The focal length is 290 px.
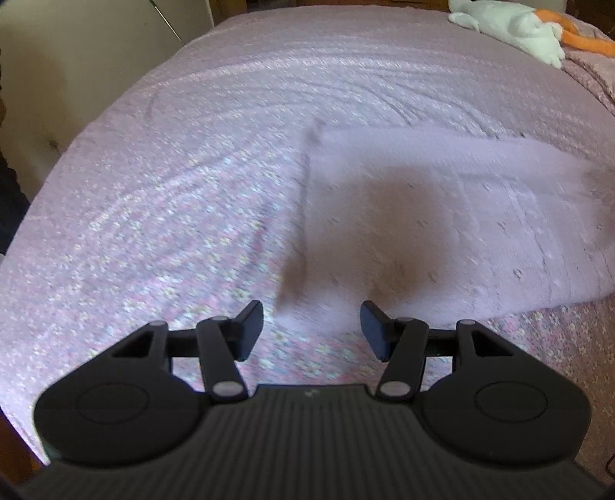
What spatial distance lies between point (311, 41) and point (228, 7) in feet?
8.341

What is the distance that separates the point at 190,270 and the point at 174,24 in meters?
2.671

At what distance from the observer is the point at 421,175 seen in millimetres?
274

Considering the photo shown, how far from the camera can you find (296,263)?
0.230 meters

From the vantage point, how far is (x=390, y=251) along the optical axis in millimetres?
228

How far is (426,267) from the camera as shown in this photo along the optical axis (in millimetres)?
217

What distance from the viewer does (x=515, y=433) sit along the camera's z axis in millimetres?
37

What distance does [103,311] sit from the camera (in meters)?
0.216

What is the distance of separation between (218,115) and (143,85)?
391 mm

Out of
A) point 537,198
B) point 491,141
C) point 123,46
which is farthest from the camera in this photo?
point 123,46

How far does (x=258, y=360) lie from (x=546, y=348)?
0.750 ft

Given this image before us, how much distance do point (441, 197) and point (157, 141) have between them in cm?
39.1

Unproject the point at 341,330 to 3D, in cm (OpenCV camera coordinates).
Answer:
(2.1, 6.5, 19.6)

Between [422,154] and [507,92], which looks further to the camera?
[507,92]

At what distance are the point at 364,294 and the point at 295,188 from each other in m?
0.128

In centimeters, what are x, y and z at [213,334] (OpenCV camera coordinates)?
(-3.3, 3.2, 8.9)

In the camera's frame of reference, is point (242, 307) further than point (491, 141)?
No

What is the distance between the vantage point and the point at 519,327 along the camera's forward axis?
6.87 inches

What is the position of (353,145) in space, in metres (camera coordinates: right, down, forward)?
(0.046, -0.105, 0.304)

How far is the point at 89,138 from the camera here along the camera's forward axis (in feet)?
1.421

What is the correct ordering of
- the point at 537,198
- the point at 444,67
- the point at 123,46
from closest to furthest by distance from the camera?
the point at 537,198
the point at 444,67
the point at 123,46

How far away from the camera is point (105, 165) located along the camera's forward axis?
359 millimetres
